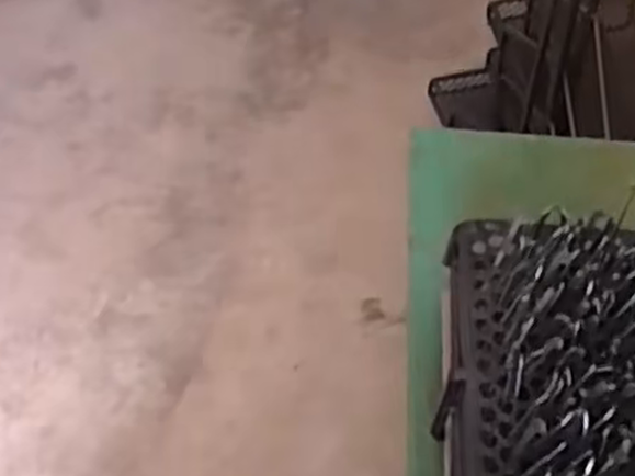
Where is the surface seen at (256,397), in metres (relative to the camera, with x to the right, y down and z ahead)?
(-0.077, 0.207, 1.187)

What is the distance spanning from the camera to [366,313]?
1257 mm

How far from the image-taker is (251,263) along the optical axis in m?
1.297

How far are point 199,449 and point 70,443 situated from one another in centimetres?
15.9

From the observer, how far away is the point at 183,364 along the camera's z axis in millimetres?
1191

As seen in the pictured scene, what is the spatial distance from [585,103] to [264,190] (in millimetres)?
555

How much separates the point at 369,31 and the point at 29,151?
646mm

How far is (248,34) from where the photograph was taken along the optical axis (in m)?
1.588

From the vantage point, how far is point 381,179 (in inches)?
57.52

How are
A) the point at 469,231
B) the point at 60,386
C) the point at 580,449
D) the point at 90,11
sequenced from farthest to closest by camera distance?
the point at 90,11, the point at 60,386, the point at 469,231, the point at 580,449

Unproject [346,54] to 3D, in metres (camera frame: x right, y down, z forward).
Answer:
(0.053, -0.342, 1.582)

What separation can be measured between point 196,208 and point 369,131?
1.189ft

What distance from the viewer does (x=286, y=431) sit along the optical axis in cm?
120.8

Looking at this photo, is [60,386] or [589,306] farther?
[60,386]

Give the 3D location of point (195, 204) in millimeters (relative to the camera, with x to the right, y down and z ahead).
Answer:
(-177, -53, 1317)

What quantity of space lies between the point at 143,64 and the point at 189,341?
573mm

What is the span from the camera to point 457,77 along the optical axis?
1442mm

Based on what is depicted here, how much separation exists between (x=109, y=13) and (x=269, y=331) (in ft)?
2.428

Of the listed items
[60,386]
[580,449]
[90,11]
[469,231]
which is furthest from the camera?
[90,11]

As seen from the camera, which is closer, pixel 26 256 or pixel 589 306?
pixel 589 306

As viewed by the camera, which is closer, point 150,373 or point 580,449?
point 580,449

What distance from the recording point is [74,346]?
1218 mm

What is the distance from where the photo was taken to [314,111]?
4.992ft
